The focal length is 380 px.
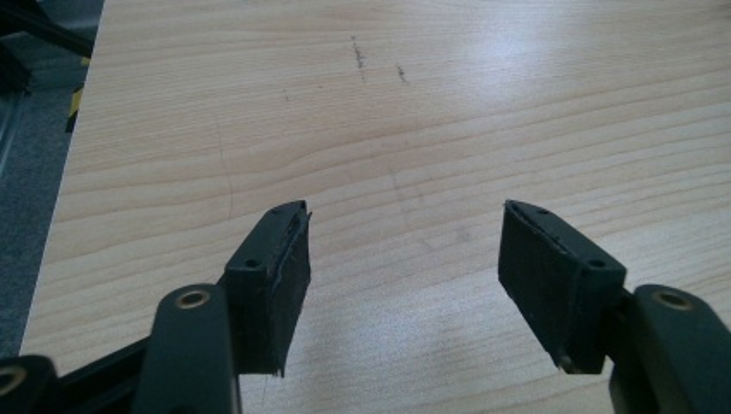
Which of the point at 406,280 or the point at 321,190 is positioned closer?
the point at 406,280

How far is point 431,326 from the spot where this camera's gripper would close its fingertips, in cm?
4.6

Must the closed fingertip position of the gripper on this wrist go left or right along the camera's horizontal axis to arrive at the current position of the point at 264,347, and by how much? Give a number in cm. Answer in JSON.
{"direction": "left", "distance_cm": 3.0}

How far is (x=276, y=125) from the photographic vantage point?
0.190 meters

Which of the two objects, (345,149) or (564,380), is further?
(345,149)

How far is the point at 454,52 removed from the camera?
219 mm

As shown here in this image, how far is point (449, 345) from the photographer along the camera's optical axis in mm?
134

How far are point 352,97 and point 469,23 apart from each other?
98mm

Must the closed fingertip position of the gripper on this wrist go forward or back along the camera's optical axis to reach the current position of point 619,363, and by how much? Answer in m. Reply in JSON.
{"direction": "back", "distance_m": 0.046}

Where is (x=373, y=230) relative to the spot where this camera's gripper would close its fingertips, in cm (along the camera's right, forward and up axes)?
(-0.6, 4.5, -0.2)

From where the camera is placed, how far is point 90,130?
0.188 m

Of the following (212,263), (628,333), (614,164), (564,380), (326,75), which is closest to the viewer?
(628,333)

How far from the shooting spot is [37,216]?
2.843 feet

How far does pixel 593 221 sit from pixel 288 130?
0.481 ft

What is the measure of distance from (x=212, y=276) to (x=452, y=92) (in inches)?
5.89

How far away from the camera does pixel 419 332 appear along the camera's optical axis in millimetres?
137

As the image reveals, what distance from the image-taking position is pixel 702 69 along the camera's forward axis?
0.690 feet

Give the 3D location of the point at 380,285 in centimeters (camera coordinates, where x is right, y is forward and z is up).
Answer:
(0.6, 14.6, -3.0)

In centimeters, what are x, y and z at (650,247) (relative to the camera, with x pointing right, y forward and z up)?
(11.8, 15.4, -1.7)

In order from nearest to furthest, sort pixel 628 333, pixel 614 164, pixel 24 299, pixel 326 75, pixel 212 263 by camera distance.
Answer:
pixel 628 333 < pixel 212 263 < pixel 614 164 < pixel 326 75 < pixel 24 299

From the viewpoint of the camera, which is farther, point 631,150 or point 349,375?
point 631,150

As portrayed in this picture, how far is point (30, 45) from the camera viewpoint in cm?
111.1

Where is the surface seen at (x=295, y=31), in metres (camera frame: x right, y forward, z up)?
(-0.043, 0.229, 0.108)

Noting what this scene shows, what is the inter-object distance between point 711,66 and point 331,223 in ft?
0.769

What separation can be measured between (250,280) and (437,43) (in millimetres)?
199

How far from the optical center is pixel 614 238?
156 mm

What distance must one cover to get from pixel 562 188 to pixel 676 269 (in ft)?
0.172
